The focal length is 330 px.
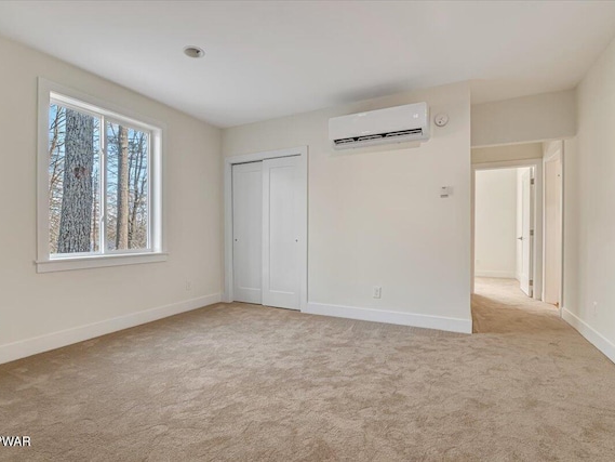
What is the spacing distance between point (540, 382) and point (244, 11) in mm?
3236

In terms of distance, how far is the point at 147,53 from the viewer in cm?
271

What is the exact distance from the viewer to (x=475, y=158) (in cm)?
537

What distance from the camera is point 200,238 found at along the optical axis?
4449 mm

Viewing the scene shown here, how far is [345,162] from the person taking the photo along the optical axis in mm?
3949

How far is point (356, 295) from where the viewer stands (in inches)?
153

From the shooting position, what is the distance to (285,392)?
2.09 metres

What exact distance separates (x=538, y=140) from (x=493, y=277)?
15.4 ft

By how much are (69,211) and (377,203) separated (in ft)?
10.3

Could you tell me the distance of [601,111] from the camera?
117 inches

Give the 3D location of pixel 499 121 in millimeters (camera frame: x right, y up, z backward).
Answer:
(2268, 1291, -3948)

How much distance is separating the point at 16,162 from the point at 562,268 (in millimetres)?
5685

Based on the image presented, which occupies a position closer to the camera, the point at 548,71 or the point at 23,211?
the point at 23,211

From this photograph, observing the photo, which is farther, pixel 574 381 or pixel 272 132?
pixel 272 132

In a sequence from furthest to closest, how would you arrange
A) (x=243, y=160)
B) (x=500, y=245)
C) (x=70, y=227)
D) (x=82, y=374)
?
1. (x=500, y=245)
2. (x=243, y=160)
3. (x=70, y=227)
4. (x=82, y=374)

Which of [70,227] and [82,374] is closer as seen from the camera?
[82,374]

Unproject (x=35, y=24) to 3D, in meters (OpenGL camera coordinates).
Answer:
(-2.00, 1.51, -2.32)

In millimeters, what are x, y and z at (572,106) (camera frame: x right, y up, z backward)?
(2883, 1357, -3675)

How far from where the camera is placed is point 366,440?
1613 millimetres

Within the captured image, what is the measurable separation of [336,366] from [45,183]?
2.87 metres

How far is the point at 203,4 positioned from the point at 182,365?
2.58 meters

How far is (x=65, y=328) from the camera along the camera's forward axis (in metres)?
2.85

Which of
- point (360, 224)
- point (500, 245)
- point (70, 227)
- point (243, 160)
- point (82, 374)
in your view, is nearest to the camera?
point (82, 374)
